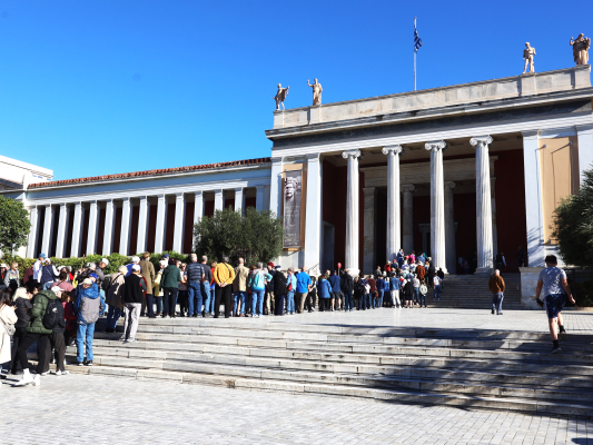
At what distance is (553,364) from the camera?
7091 millimetres

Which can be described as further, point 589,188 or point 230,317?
point 589,188

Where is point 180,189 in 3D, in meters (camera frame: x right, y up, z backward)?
(-7.42, 2.11, -33.09)

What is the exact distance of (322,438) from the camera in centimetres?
499

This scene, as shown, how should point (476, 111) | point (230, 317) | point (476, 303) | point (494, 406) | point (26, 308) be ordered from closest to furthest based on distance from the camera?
1. point (494, 406)
2. point (26, 308)
3. point (230, 317)
4. point (476, 303)
5. point (476, 111)

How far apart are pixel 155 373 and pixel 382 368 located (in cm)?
371

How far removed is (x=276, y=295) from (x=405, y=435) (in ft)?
29.4

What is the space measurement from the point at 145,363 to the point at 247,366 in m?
1.95

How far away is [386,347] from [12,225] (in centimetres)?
3134

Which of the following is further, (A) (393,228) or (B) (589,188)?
(A) (393,228)

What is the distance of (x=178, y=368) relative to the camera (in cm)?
869

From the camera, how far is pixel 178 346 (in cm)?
961

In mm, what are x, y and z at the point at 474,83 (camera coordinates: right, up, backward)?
(8425, 6554, -24162)

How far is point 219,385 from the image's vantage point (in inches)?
308

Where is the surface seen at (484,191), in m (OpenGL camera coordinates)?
(8.64, 1.40, -23.44)

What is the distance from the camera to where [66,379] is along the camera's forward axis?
324 inches

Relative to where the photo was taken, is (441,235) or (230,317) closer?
(230,317)

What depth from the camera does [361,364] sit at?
799 cm

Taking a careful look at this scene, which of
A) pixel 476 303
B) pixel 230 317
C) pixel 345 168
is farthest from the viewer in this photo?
pixel 345 168

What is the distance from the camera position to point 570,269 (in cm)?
1837

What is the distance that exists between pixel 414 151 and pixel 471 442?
24.8 meters

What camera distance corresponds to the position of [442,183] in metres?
24.5

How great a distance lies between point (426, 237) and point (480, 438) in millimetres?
26261
